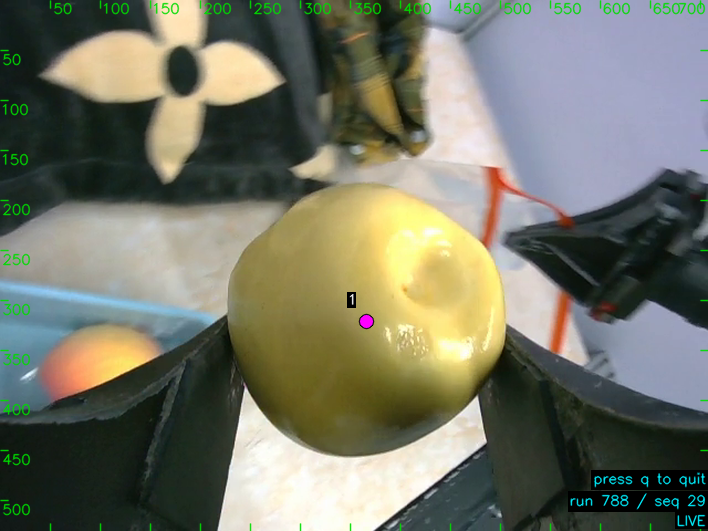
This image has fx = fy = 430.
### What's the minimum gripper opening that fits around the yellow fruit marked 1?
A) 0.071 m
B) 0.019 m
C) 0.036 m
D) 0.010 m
A) 0.071 m

